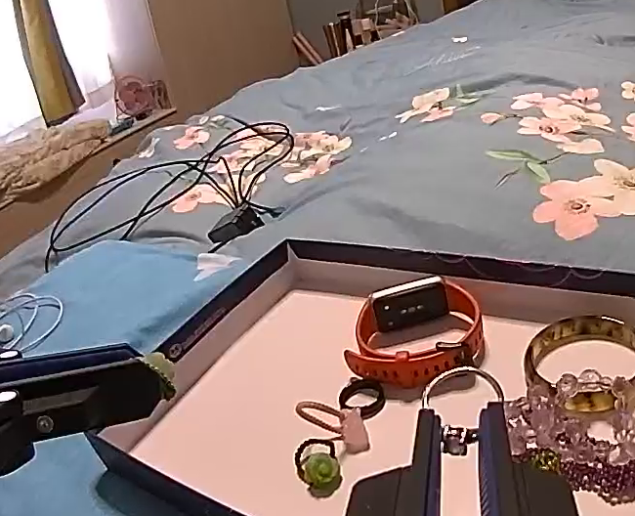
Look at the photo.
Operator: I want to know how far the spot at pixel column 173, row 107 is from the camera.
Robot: The spot at pixel column 173, row 107 is at a depth of 2.553 metres.
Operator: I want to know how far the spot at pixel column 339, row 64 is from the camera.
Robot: The spot at pixel column 339, row 64 is at a depth of 1.453 metres.
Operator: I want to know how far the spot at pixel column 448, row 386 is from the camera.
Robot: The spot at pixel column 448, row 386 is at a depth of 0.279 metres.
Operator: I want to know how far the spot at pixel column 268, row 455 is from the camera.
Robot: The spot at pixel column 268, row 455 is at a depth of 0.272 metres.
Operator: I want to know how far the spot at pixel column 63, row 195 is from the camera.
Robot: The spot at pixel column 63, row 195 is at a depth of 2.176 metres.
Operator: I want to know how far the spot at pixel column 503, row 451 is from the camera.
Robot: The spot at pixel column 503, row 451 is at a depth of 0.098 metres.
